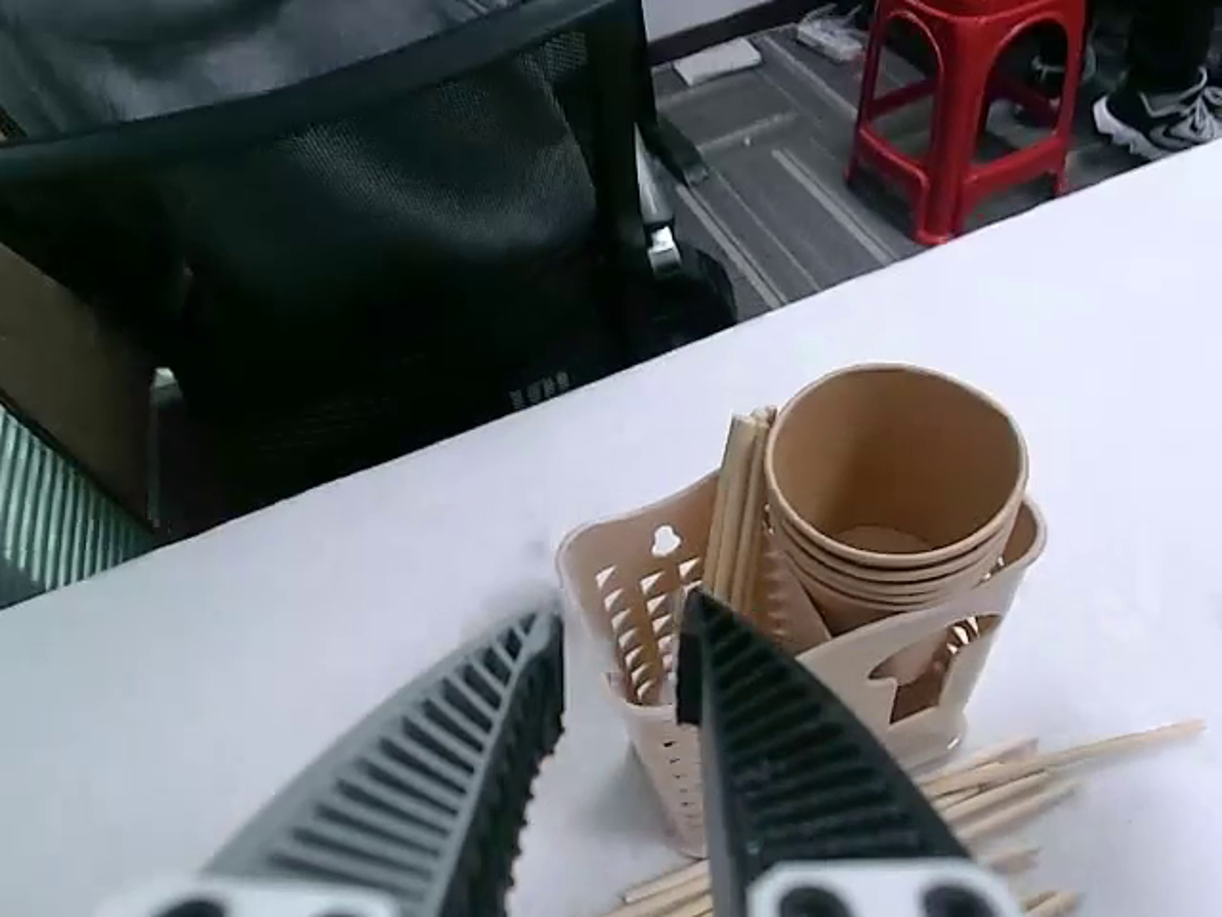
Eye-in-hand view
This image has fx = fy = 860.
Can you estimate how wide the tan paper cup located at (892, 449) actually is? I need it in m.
Roughly 0.075 meters.
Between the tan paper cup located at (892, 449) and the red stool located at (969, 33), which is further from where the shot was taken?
The red stool.
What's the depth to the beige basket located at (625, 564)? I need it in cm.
Roughly 31.7 centimeters.
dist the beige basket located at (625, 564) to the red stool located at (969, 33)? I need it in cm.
Roughly 156.2 centimeters.
